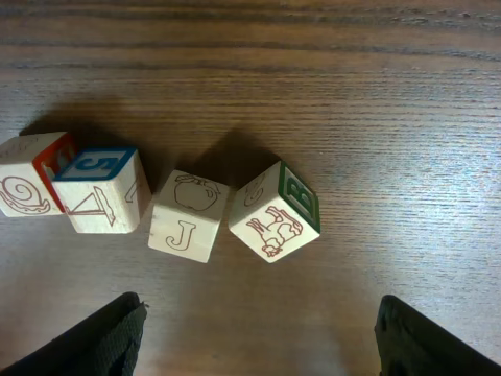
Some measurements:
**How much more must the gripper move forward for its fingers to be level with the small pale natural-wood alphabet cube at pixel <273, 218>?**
5.5 centimeters

